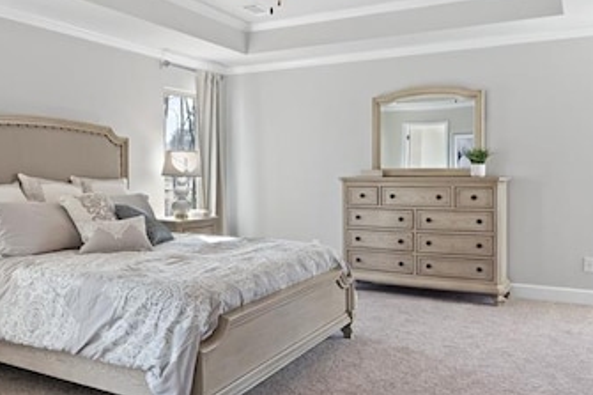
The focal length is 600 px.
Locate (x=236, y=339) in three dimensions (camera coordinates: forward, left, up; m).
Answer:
(2.91, 0.30, -0.68)

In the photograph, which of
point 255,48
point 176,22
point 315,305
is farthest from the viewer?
point 255,48

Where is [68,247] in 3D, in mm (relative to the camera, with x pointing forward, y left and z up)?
(3754, 1482, -323)

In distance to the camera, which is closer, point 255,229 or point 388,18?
point 388,18

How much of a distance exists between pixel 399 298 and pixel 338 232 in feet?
3.70

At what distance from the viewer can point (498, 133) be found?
6025mm

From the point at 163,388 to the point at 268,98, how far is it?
15.6ft

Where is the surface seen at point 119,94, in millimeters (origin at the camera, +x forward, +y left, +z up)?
(5447, 1655, 962)

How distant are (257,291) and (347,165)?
3620 millimetres

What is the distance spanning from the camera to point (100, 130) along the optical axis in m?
5.03

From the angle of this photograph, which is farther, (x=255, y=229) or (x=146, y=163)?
(x=255, y=229)

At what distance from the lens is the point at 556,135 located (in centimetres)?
584

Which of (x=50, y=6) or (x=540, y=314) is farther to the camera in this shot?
(x=540, y=314)

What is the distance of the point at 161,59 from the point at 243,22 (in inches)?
36.5

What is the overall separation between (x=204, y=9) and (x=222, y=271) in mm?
3312

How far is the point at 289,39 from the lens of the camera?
6.19 m

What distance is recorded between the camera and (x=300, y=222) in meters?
6.87

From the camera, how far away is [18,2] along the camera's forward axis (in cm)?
413

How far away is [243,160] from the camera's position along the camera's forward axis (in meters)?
7.12

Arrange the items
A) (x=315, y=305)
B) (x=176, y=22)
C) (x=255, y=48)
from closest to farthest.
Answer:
(x=315, y=305) → (x=176, y=22) → (x=255, y=48)

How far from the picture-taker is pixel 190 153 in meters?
5.82

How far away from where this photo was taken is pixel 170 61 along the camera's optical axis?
20.0ft

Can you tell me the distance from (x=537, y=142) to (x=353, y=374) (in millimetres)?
3301
